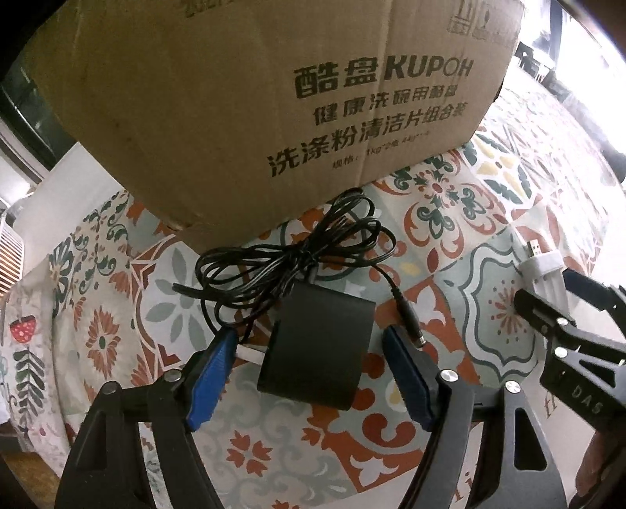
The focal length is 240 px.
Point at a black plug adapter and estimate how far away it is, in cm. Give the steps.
Location: (318, 345)
Edge pixels: (271, 333), (363, 358)
Span in pixels = sqrt((363 - 271)^2 + (358 - 333)^2) = 95 px
Physical span ≈ 4.0 cm
Depth = focal length * physical span / span in pixels = 240 * 4.0 / 95 = 10.1 cm
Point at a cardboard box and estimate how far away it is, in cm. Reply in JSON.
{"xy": [233, 115], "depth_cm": 6.2}
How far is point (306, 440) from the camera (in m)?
0.104
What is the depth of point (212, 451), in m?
0.102
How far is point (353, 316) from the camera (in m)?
0.101
